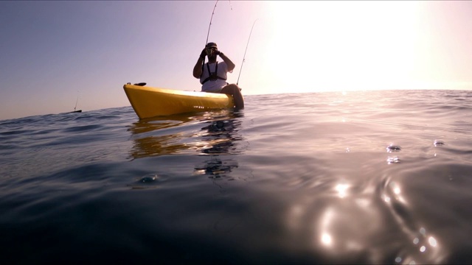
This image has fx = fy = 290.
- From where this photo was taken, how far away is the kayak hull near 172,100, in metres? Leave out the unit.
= 4.38
